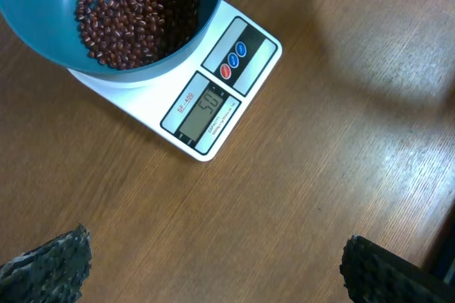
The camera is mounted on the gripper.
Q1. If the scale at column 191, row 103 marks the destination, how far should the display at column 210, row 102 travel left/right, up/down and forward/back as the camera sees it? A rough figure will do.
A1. left by 2 centimetres, down by 0 centimetres, back by 0 centimetres

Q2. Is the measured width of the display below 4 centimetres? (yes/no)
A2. yes

